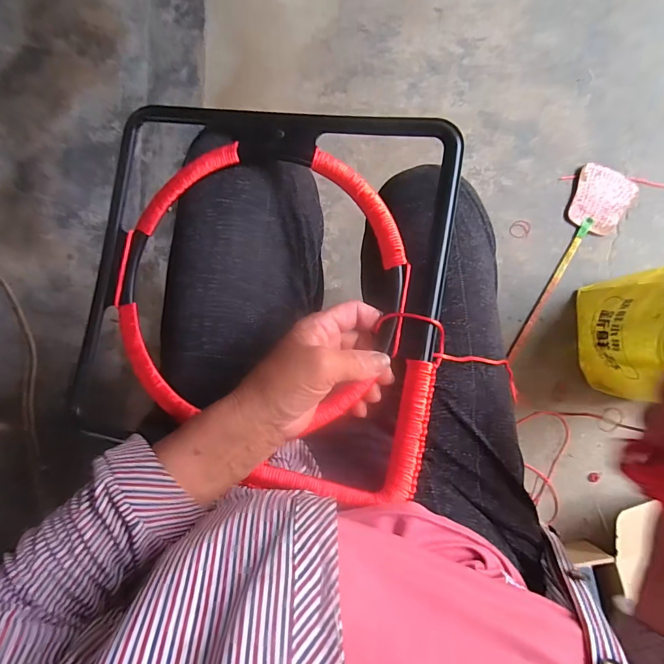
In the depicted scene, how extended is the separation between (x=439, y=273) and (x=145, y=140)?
867mm

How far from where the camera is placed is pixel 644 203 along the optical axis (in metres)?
0.770

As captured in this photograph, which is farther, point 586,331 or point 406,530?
point 586,331

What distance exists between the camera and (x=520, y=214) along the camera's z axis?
0.772 meters

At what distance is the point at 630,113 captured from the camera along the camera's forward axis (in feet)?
2.664

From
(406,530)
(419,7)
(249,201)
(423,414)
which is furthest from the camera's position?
(419,7)

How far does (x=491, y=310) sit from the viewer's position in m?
0.383

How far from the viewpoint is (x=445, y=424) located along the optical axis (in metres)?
0.356

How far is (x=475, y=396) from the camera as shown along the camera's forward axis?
0.359m

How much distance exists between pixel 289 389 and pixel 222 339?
11.2cm

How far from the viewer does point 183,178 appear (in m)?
0.366

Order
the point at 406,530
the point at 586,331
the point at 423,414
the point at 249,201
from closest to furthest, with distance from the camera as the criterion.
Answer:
the point at 406,530
the point at 423,414
the point at 249,201
the point at 586,331

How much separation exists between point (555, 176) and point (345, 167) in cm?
66.7

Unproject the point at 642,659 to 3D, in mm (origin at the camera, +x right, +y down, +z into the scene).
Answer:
(226, 238, 283)

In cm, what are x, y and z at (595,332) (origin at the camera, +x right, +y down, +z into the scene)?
(45.1, 0.1, 66.7)

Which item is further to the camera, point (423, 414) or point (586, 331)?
point (586, 331)

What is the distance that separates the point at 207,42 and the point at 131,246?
0.727 metres

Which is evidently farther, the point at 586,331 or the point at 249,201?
the point at 586,331

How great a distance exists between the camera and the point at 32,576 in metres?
0.253

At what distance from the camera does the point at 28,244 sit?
2.996 ft

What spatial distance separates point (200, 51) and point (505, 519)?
103.1cm

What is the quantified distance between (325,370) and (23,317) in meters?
0.892

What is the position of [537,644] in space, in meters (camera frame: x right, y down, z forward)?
(0.120, 0.182, 0.227)
